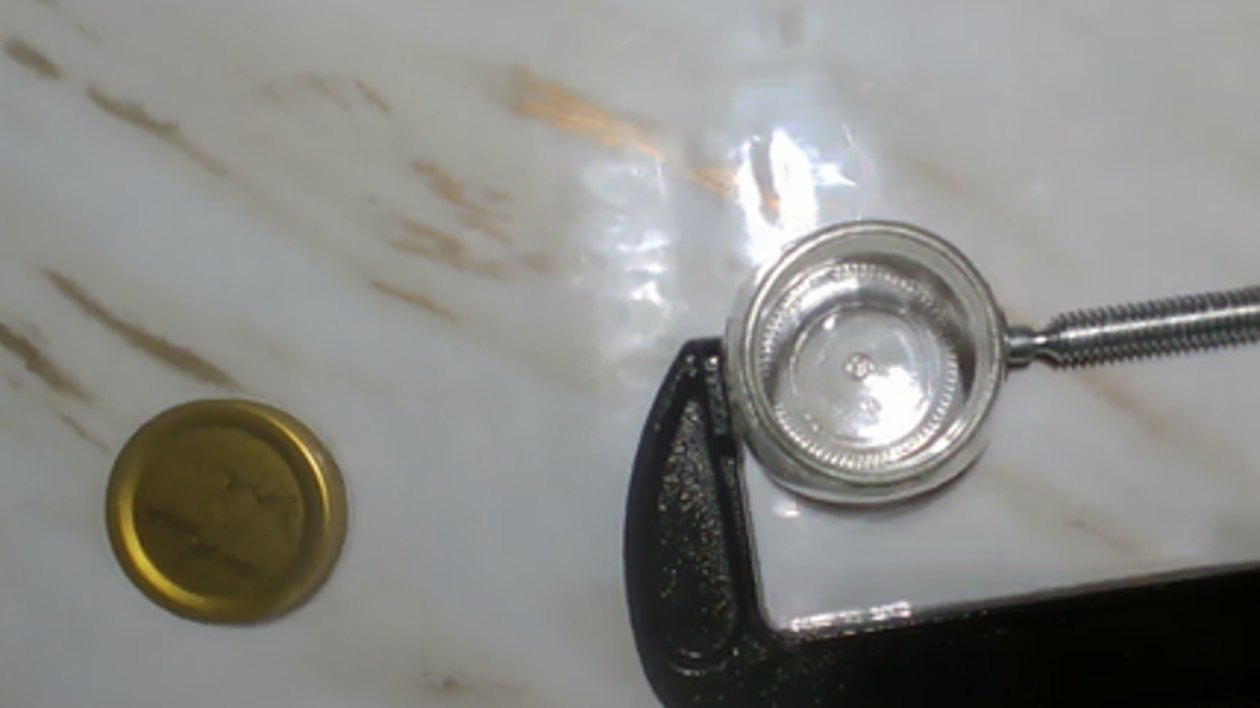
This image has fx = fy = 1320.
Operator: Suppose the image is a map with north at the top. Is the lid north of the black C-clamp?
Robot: yes
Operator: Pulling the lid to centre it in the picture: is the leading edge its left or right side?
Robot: right
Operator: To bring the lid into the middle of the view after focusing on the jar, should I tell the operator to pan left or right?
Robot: left
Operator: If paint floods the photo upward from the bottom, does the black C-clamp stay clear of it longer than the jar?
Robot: no
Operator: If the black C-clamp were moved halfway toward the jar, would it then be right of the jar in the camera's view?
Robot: yes
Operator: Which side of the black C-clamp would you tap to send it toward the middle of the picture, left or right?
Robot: right
